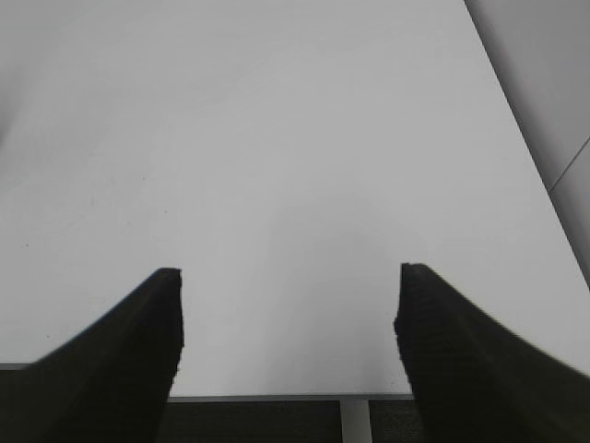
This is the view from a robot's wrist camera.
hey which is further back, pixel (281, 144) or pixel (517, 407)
Pixel (281, 144).
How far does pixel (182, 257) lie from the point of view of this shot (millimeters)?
393mm.
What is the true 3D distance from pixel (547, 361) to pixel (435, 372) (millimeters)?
25mm.
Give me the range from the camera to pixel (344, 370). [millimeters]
339mm.
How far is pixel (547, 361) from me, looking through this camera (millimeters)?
76mm.
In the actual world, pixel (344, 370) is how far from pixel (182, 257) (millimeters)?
165mm.
